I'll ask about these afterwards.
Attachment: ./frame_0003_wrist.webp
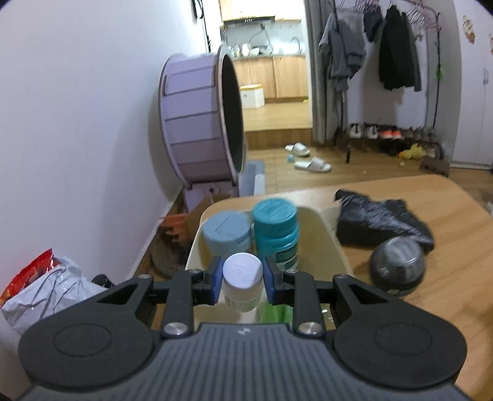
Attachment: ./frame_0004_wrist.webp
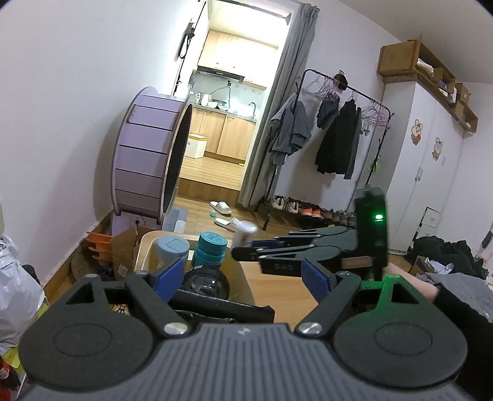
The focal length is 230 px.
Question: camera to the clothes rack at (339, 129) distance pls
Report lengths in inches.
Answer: approximately 69.2 in

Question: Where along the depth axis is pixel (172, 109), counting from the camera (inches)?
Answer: approximately 40.1 in

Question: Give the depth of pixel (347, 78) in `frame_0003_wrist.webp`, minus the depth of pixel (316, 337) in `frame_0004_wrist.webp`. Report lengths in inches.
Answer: 50.6 in

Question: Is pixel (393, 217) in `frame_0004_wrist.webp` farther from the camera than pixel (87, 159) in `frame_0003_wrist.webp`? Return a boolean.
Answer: true

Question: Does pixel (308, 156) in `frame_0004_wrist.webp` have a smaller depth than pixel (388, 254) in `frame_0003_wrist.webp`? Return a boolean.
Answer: false

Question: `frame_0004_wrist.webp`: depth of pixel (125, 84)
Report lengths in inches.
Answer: approximately 39.9 in

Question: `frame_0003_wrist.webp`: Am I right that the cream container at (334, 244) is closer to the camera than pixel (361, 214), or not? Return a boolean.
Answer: true

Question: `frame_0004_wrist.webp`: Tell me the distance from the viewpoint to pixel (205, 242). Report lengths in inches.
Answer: approximately 12.8 in

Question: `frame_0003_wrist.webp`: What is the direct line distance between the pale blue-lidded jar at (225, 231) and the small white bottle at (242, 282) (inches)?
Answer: approximately 3.9 in

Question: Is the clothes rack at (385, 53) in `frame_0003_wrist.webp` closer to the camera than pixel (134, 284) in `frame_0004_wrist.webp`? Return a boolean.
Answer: false

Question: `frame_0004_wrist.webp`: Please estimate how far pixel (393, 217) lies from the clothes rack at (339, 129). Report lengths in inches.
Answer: approximately 42.7 in

